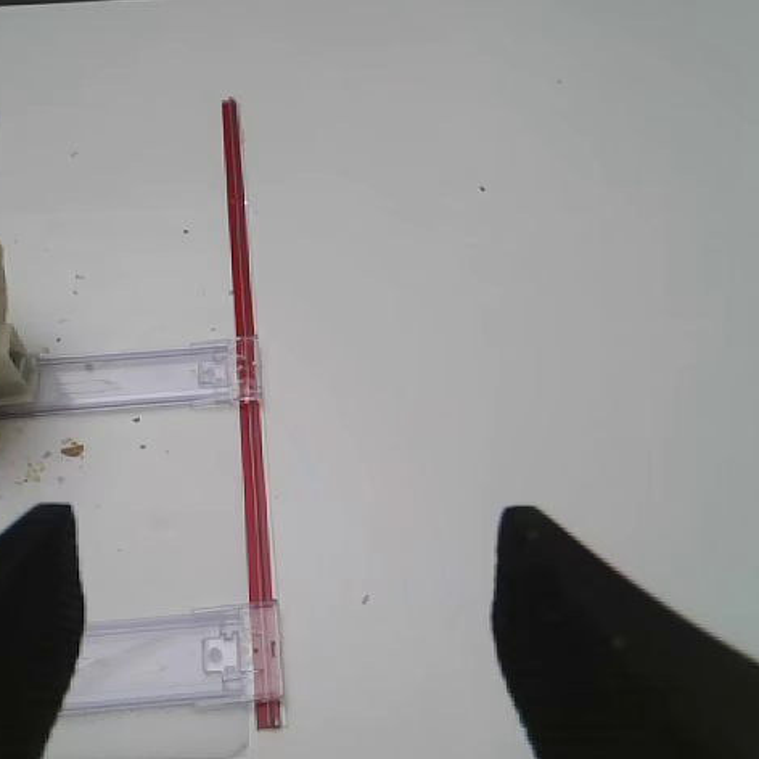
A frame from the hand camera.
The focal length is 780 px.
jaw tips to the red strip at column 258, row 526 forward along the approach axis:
8 inches
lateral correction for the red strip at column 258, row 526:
left
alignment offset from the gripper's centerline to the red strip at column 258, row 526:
1 inch to the left / 5 inches down
